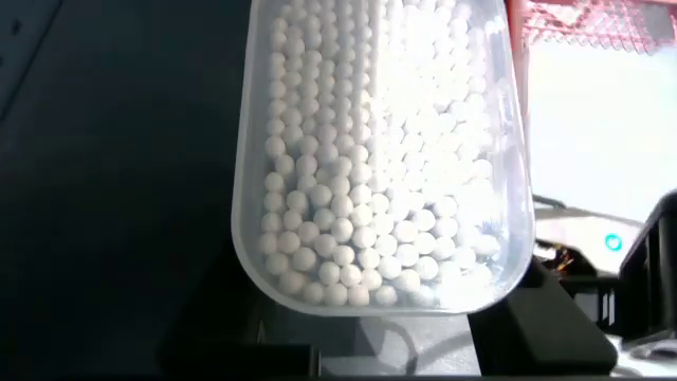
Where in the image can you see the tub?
[382, 148]

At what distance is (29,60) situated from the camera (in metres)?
0.212

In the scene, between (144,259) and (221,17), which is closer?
(144,259)

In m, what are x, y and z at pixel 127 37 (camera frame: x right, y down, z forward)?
(-0.139, -0.105, 0.230)

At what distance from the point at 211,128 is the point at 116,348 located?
12.9 centimetres

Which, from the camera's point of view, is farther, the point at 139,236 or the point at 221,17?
the point at 221,17

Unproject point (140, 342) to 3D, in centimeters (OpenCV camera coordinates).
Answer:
(-10.0, 7.5, 17.6)

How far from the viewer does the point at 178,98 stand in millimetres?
218

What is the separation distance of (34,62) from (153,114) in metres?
0.078

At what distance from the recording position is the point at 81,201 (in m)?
0.192

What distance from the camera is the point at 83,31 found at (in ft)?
0.735

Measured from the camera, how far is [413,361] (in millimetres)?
182

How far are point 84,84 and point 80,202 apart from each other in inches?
3.12

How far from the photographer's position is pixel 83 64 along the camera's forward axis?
21.9 cm

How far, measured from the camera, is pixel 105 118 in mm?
212

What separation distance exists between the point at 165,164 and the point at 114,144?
3.4 centimetres

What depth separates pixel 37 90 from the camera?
20.8 centimetres
